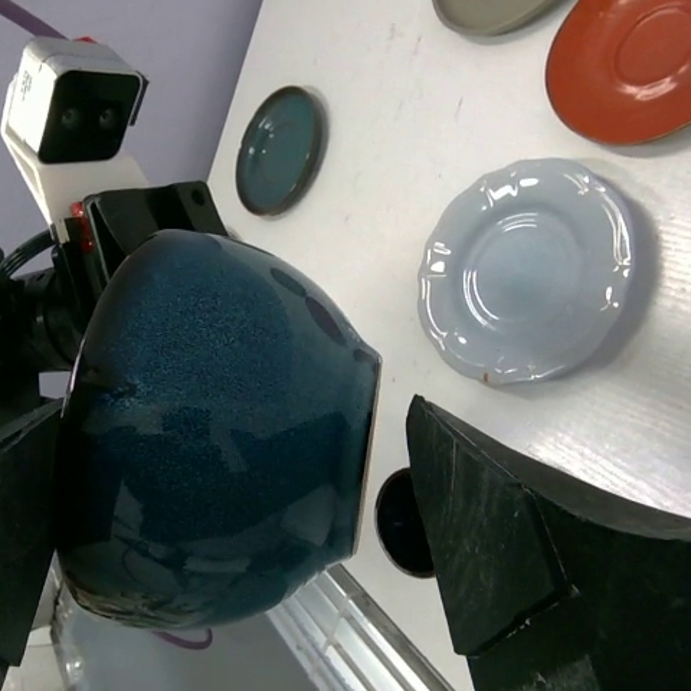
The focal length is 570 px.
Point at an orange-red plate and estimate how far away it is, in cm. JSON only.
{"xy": [634, 65], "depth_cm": 33.1}
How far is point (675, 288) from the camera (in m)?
0.31
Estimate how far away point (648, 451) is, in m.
0.31
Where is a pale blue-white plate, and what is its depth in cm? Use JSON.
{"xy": [526, 274], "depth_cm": 37.4}
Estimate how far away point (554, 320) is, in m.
0.35
